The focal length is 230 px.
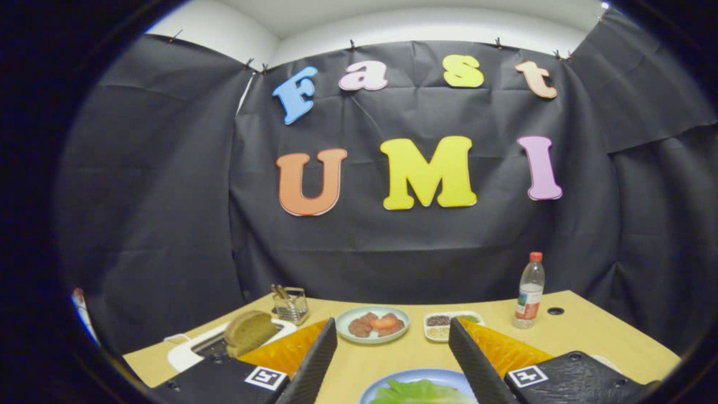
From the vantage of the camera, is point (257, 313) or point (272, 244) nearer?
point (257, 313)

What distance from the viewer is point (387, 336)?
0.442 m

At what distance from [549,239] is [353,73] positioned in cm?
125.9

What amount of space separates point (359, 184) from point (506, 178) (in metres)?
0.590

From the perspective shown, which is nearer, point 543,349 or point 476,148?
point 543,349

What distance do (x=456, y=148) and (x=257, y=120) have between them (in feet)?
3.249

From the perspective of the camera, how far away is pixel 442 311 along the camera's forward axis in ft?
1.976

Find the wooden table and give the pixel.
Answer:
(579, 331)

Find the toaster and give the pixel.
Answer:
(185, 352)

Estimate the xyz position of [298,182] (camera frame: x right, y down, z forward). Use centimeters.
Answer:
(-26.4, -9.9, 98.3)

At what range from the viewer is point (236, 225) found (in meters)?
0.997

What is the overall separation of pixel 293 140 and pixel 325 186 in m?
0.320

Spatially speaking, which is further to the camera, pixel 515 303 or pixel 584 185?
pixel 584 185

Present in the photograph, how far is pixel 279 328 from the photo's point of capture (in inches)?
10.96

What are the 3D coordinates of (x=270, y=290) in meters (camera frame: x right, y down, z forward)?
(-0.435, 0.457, 0.950)

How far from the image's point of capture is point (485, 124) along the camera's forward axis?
815 mm

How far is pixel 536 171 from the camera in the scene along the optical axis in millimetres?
725

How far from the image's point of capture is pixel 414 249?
2.725ft

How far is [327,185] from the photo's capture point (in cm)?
95.4
